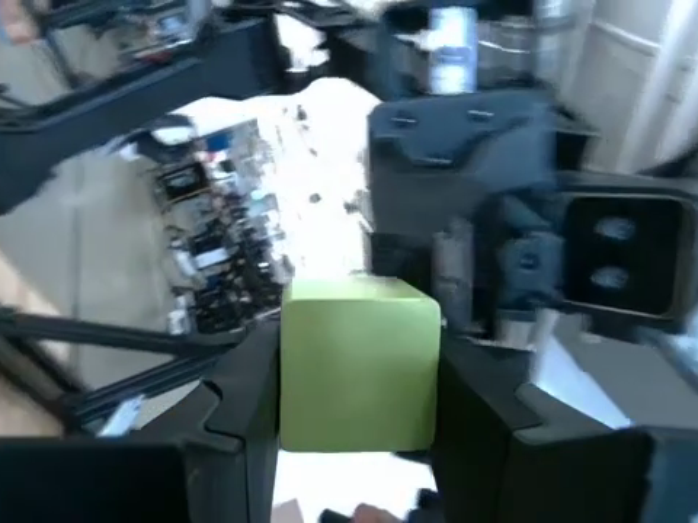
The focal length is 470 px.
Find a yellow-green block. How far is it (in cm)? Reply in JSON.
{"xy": [359, 320], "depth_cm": 8.9}
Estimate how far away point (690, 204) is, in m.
0.20
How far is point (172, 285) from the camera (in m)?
3.79
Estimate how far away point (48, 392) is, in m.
0.58
